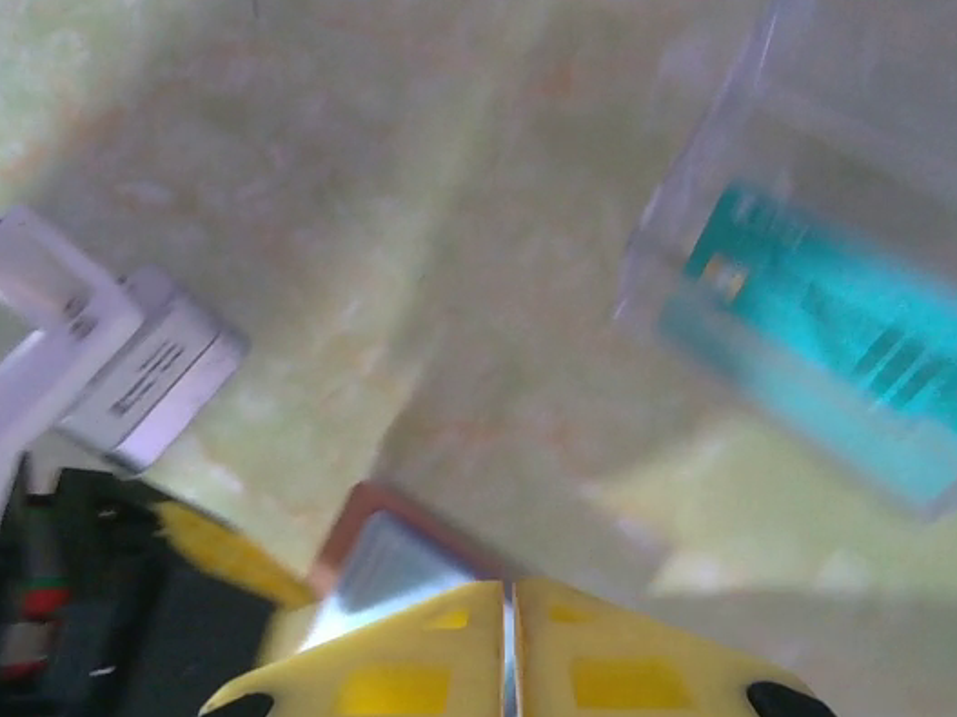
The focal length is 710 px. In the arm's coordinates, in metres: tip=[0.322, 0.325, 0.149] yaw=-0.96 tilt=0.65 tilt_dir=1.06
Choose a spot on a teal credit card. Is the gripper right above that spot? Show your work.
Teal credit card: pixel (956, 376)
Going straight down, the gripper lands at: (642, 511)
Gap right in the image ≈ 0.079 m
Gap up in the image ≈ 0.035 m
Image right, in the arm's axes = (cos(yaw), sin(yaw)) = (cos(-0.96), sin(-0.96)) = (0.574, -0.819)
Image up, in the arm's axes = (-sin(yaw), cos(yaw)) = (0.819, 0.574)
Move = gap right × image right + gap up × image up = 0.079 × (0.574, -0.819) + 0.035 × (0.819, 0.574) = (0.074, -0.045) m
Goal = tip + move = (0.322, 0.325) + (0.074, -0.045) = (0.396, 0.280) m
Distance to move = √(0.074² + (-0.045)²) = 0.087 m
Lined up (within 0.02 m)? 0.087 ≥ 0.02, so no
